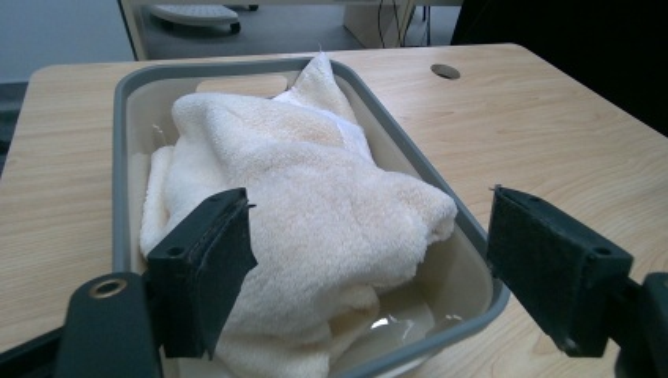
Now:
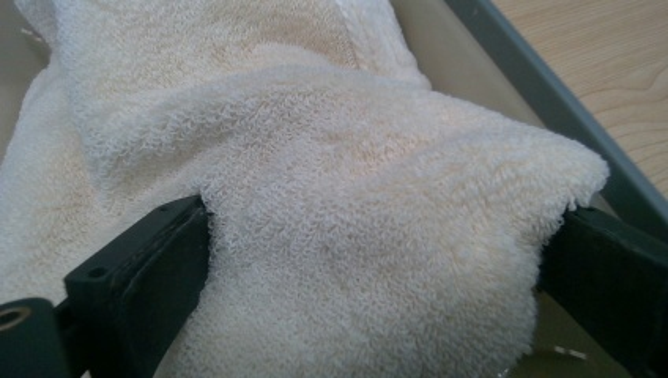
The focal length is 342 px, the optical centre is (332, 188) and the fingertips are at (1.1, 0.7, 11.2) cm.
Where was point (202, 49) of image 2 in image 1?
[276, 137]
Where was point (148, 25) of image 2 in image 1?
[254, 125]
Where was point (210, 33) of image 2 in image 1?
[280, 132]
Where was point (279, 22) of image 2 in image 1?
[312, 132]
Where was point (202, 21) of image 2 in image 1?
[277, 126]
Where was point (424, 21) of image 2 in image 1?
[379, 146]
